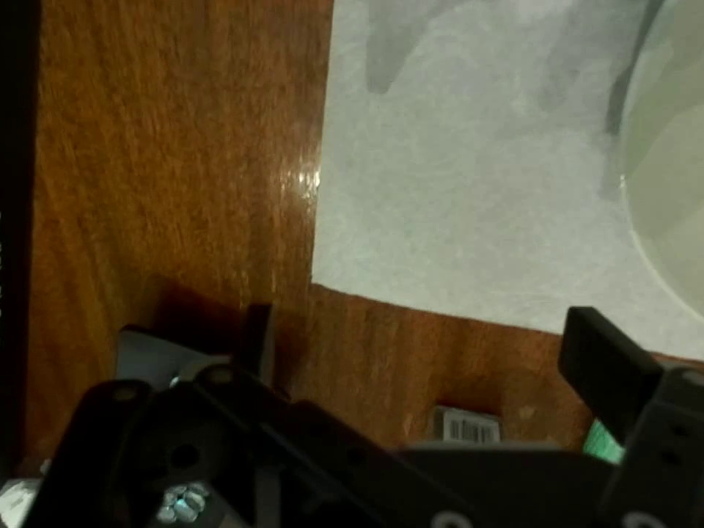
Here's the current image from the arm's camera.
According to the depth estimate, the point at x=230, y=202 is 27 centimeters from the camera.
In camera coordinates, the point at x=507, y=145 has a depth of 23 centimeters.
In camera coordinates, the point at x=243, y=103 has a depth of 24 centimeters.
